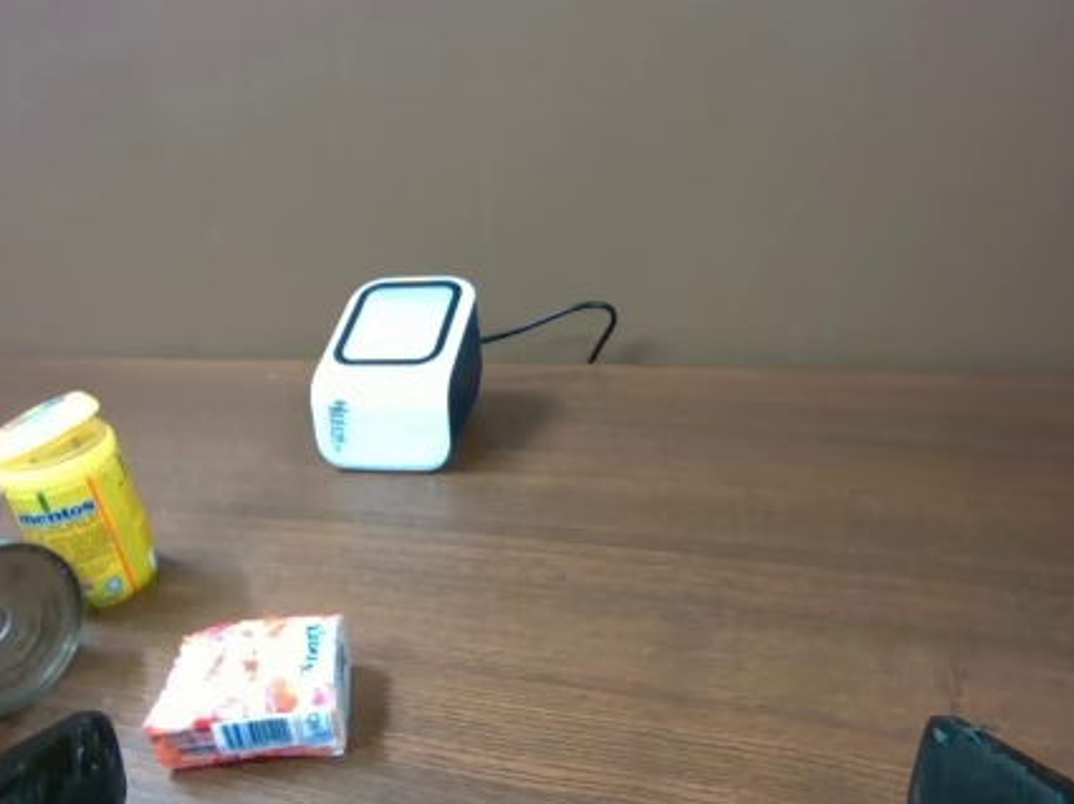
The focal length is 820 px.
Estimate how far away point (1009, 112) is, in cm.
49.7
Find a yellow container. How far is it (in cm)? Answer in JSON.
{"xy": [56, 466], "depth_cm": 38.1}
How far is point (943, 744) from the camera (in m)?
0.088
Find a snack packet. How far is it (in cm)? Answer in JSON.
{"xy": [253, 704], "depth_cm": 30.9}
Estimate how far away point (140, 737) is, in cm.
33.9
